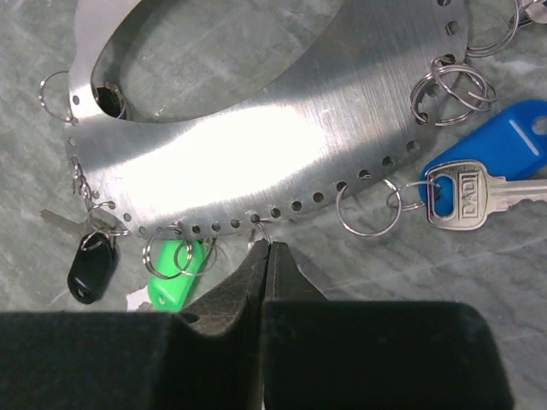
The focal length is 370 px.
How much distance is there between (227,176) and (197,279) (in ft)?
0.20

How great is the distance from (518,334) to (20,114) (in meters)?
0.26

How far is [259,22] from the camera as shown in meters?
0.14

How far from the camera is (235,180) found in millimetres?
154

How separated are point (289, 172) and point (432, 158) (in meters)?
0.05

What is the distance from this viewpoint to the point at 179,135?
6.18 inches

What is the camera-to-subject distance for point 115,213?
183mm

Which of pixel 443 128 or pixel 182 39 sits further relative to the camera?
pixel 182 39

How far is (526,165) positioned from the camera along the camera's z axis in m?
0.12

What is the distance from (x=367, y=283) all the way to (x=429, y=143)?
6.0cm

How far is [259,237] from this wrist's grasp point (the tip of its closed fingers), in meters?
0.02

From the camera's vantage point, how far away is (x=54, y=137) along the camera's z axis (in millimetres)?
196

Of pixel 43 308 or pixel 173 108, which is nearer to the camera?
pixel 173 108

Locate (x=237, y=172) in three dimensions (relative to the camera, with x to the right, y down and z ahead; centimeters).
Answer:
(-1.5, -1.3, 15.2)

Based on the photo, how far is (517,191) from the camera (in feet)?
0.39

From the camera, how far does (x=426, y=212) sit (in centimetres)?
13.2

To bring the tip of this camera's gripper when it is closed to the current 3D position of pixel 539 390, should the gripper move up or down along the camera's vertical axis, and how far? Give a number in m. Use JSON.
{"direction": "down", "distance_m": 0.052}

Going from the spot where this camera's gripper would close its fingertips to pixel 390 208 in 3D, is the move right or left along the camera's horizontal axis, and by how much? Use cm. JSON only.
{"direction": "right", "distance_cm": 4.4}

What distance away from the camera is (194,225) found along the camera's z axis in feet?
0.55

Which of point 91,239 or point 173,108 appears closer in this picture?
point 173,108

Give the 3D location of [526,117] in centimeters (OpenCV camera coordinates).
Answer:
(8.0, -2.8, 11.2)

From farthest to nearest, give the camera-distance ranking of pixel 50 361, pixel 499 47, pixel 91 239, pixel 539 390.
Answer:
pixel 91 239, pixel 539 390, pixel 499 47, pixel 50 361

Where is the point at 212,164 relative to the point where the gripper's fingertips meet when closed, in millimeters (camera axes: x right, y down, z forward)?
(-25, -35, 6)

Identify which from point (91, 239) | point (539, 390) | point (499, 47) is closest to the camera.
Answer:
point (499, 47)

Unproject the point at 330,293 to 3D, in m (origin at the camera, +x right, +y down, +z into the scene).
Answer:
(0.024, 0.038, 0.157)

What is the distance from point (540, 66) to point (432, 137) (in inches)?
1.46

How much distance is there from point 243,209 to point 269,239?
18 mm
